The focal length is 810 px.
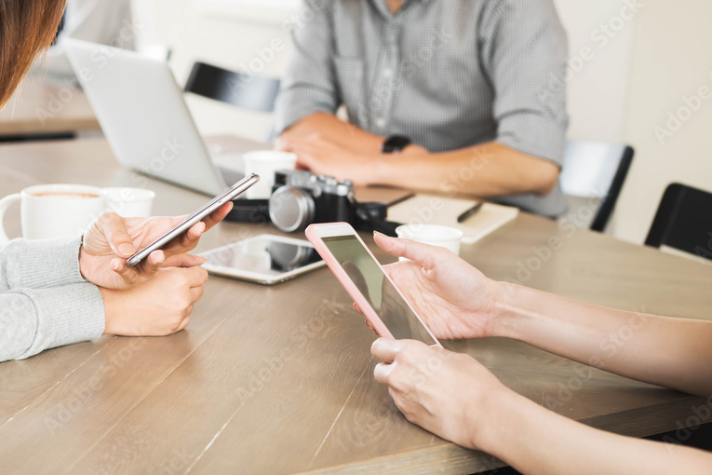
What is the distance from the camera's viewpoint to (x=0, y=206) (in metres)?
1.07

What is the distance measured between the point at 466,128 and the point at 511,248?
0.77 m

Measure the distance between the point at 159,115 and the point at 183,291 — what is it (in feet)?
2.11

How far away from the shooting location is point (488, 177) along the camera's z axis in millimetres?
1668

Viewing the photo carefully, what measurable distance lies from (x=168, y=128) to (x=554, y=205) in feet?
3.07

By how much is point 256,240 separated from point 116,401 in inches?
20.5

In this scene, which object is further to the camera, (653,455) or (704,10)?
(704,10)

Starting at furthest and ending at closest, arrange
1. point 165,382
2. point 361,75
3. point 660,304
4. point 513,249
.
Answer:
point 361,75 → point 513,249 → point 660,304 → point 165,382

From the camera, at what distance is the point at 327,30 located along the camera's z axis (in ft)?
6.78

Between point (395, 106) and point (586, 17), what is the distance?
0.98 meters

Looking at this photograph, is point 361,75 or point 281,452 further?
point 361,75

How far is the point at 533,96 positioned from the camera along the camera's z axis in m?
1.76

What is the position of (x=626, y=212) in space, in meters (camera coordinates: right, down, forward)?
(0.90, -0.08, 2.72)

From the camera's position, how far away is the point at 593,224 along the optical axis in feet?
5.85

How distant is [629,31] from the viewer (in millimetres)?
2533

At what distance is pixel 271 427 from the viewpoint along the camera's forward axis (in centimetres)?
70

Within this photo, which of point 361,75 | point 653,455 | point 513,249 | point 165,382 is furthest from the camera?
point 361,75

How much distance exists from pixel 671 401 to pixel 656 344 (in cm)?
7

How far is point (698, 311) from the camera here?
3.49 ft

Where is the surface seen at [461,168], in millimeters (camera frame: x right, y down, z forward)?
(210, -139, 1623)

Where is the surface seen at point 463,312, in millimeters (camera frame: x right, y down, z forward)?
(123, 86, 929)

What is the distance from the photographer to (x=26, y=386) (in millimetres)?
750

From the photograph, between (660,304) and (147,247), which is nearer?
(147,247)
